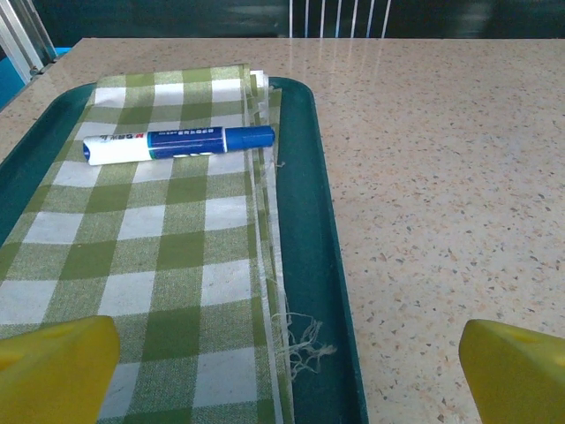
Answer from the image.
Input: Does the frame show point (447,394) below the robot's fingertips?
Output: Yes.
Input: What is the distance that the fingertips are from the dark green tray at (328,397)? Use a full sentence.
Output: The dark green tray at (328,397) is located 6.8 centimetres from the end effector's fingertips.
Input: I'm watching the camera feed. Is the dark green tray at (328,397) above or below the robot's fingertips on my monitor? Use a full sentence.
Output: In the frame, the dark green tray at (328,397) is below the robot's fingertips.
